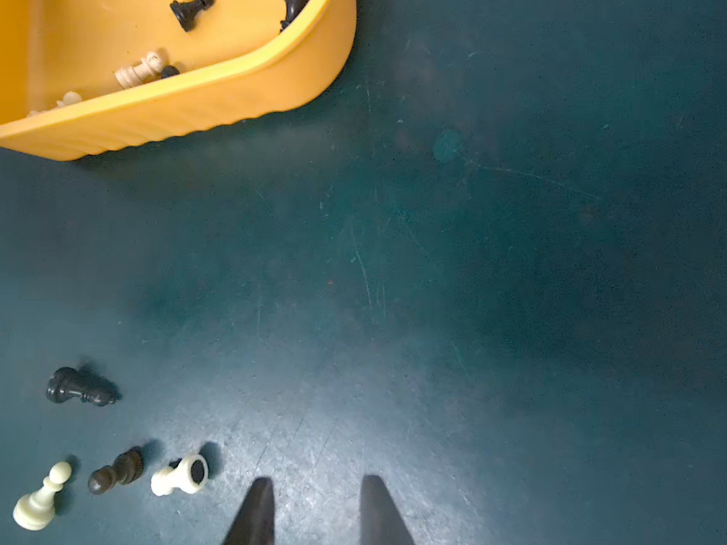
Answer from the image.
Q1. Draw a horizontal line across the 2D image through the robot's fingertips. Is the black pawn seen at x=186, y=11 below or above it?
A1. Above

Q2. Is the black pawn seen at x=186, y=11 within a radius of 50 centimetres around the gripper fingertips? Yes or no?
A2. Yes

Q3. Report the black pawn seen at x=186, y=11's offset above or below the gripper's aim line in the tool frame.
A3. Up 10.3 centimetres

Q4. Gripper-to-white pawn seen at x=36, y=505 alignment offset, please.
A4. Left 15.8 centimetres, down 13.8 centimetres

